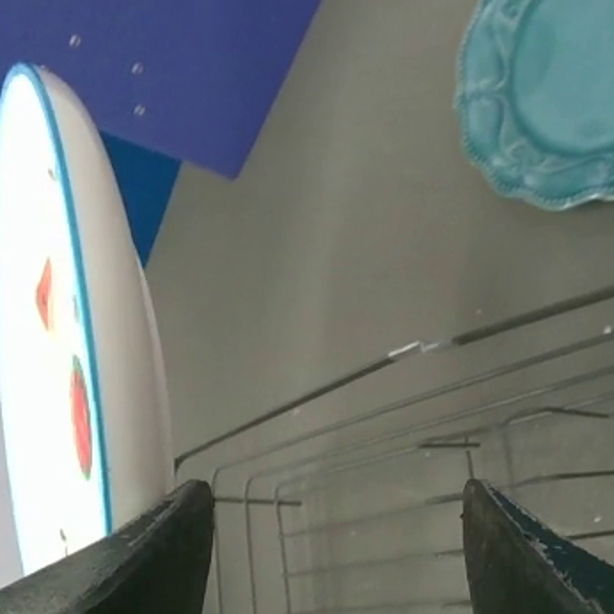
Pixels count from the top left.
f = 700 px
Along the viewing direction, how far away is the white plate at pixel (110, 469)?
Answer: Approximately 5.1 inches.
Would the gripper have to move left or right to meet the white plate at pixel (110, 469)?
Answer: Left.
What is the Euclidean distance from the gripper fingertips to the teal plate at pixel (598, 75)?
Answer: Approximately 14.6 inches.
